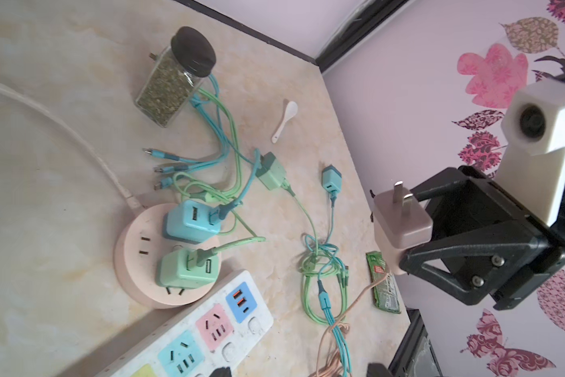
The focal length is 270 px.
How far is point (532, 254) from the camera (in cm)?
17.2
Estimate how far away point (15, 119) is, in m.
0.23
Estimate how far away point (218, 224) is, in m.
0.27
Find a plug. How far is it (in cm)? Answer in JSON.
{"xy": [404, 221], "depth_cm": 17.6}
